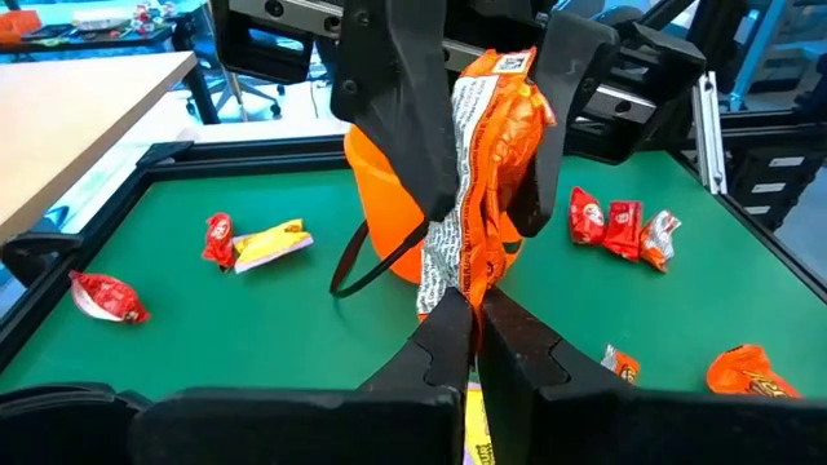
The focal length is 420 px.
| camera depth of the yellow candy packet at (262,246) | 42.2 cm |
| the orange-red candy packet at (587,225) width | 3.4 cm |
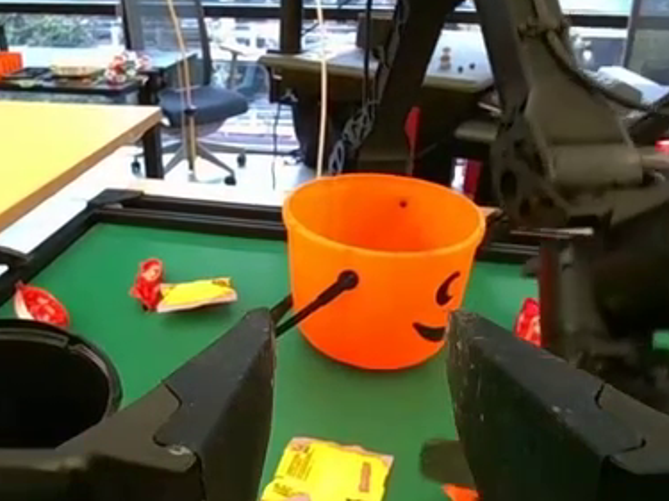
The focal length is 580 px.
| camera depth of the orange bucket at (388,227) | 60.2 cm |
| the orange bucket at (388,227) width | 15.2 cm |
